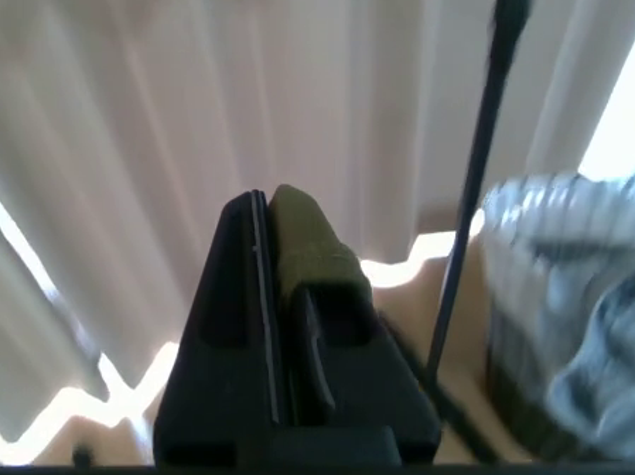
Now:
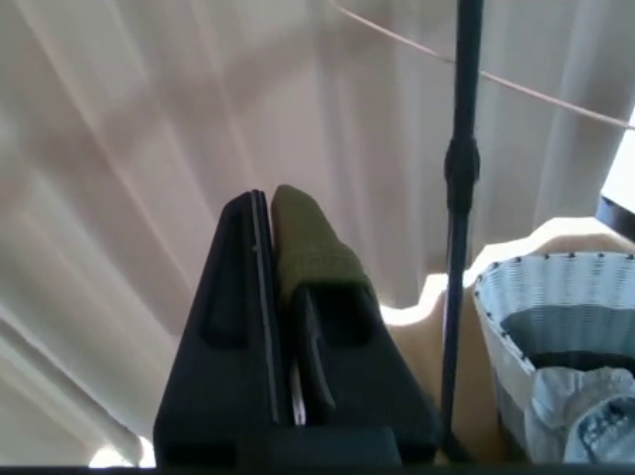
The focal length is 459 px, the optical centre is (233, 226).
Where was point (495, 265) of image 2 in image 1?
[501, 189]
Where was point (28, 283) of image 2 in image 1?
[19, 163]
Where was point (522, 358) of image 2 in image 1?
[534, 260]
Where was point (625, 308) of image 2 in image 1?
[621, 244]
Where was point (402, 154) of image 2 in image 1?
[410, 85]
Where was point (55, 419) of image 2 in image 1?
[25, 347]
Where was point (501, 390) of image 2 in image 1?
[500, 321]
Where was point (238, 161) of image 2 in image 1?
[253, 58]
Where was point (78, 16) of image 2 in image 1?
out of view
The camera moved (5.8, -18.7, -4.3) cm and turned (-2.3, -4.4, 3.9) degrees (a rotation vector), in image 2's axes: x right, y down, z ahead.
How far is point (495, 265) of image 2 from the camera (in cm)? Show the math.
Match in image 1: (501, 189)
Lens distortion: small
With the camera's turn undone = (501, 189) rotated by (2.3, 4.4, -3.9) degrees = (548, 148)
Parallax in y = 148 - 265 = -117 px
Pixels from centre = 148 - 226 = -78 px
Depth = (focal length * move down - pixels from centre * move ahead) / parallax = (459 * (-18.7) - (-78) * (-4.3)) / (-117) = (-8583.3 - 335.4) / (-117) = -8918.7 / (-117) = 76.2 cm
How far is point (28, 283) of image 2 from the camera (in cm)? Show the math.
Match in image 1: (19, 163)
Lens distortion: small
With the camera's turn undone = (19, 163) rotated by (2.3, 4.4, -3.9) degrees = (55, 160)
Parallax in y = 160 - 283 = -123 px
Pixels from centre = 160 - 226 = -66 px
Depth = (focal length * move down - pixels from centre * move ahead) / parallax = (459 * (-18.7) - (-66) * (-4.3)) / (-123) = (-8583.3 - 283.8) / (-123) = -8867.1 / (-123) = 72.1 cm
